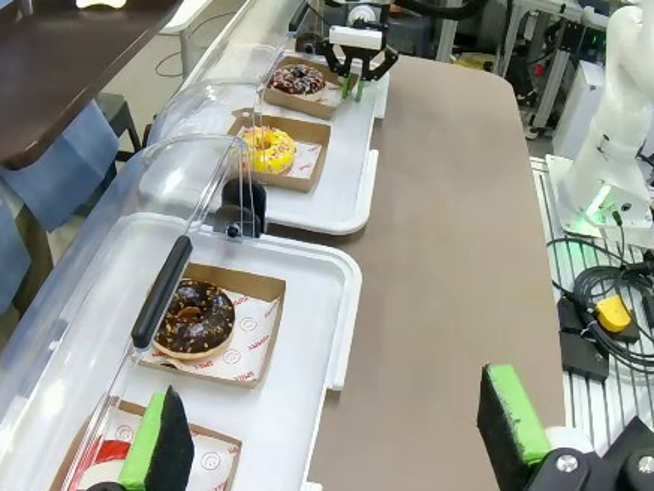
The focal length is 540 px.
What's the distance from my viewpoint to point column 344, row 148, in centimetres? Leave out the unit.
89.9
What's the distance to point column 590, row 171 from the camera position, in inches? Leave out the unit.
46.8
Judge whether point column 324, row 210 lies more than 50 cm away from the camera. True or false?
True.
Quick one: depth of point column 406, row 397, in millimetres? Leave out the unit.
577
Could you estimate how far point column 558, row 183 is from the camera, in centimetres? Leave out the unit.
131.3
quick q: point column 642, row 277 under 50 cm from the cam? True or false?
False.
